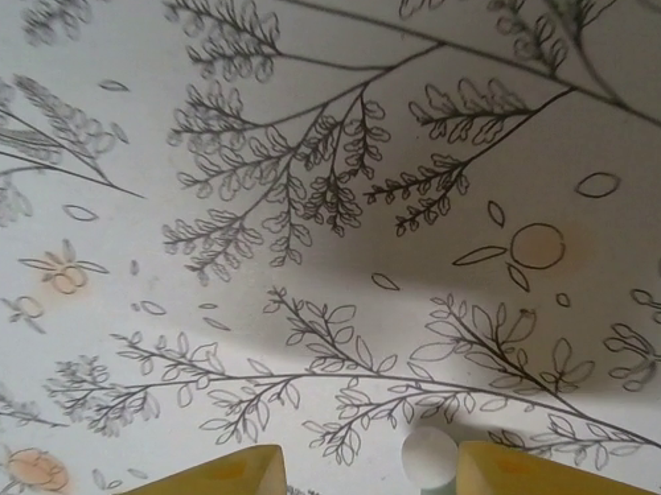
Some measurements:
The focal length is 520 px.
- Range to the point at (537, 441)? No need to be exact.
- 10 centimetres from the camera.
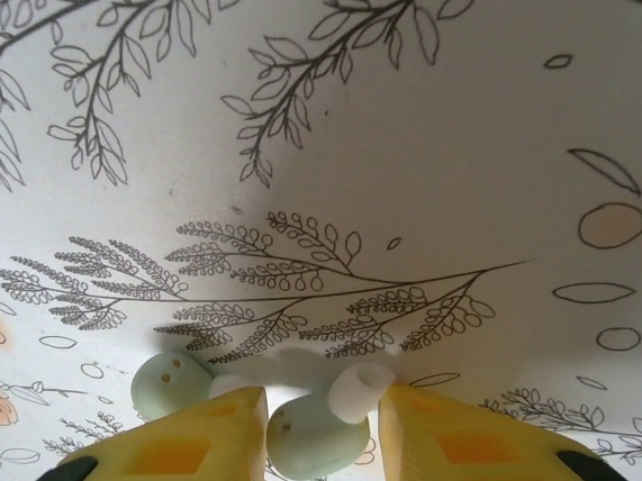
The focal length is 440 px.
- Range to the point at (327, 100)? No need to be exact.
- 6 centimetres from the camera.
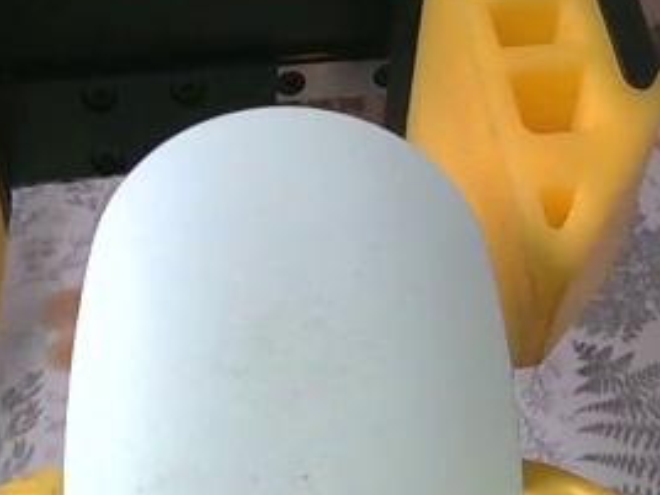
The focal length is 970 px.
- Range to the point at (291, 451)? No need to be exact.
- 8 centimetres from the camera.
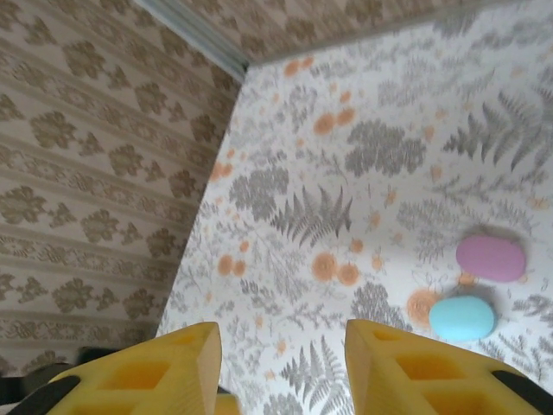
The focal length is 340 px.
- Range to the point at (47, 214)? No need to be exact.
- 60 centimetres from the camera.
